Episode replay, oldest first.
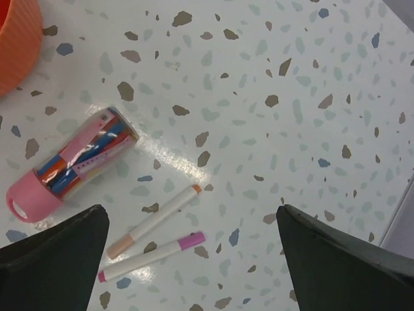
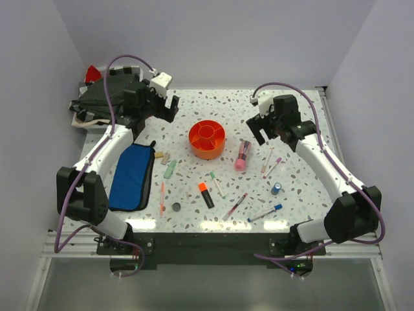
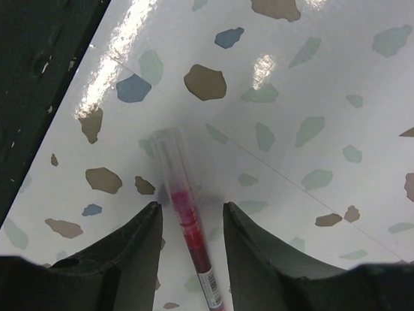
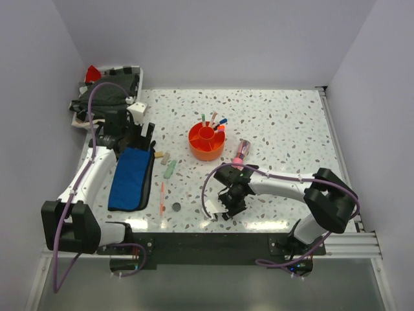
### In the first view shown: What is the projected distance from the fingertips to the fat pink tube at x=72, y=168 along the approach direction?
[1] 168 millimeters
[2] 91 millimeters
2

